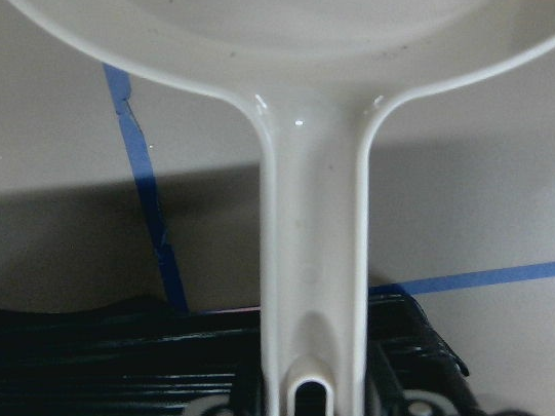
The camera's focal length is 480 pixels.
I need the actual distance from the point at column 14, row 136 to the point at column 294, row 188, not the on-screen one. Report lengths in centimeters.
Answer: 15.7 centimeters.
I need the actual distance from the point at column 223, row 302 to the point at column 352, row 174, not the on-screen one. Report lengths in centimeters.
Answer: 15.6 centimeters.
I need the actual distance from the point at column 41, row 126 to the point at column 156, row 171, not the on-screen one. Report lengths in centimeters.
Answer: 5.6 centimeters.
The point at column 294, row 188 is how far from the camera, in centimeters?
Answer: 13.6 centimeters.
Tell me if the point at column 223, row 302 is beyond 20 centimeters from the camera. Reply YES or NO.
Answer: YES.
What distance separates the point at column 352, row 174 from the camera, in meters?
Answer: 0.135 meters.
